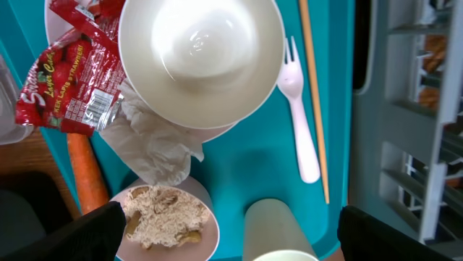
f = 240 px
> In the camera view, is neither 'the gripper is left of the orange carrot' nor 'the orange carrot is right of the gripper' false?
No.
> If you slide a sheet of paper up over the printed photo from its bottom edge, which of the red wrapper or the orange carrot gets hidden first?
The orange carrot.
